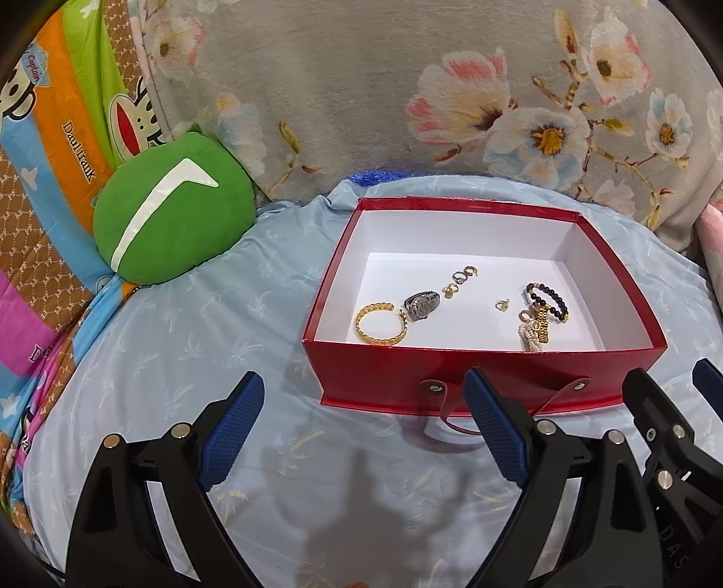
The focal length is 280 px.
Prompt: What's the camera's distance to point (402,187)?
A. 47.4 cm
B. 12.7 cm
C. 30.6 cm
D. 19.7 cm
Response: A

Prompt: Guess how far point (489,431) is from the lens.
A. 4.4 cm
B. 8.2 cm
Response: B

Prompt: For this image, determine the depth of point (310,324).
A. 28.0 cm
B. 19.8 cm
C. 55.8 cm
D. 39.5 cm
Response: B

